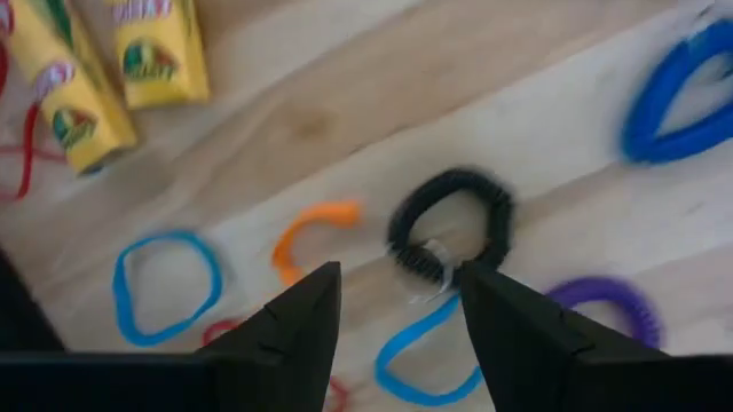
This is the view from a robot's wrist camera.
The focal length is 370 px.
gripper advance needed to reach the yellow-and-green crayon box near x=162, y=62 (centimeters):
4.7
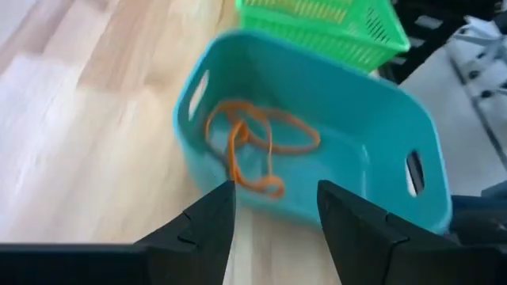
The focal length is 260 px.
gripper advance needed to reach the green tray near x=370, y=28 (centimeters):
19.0
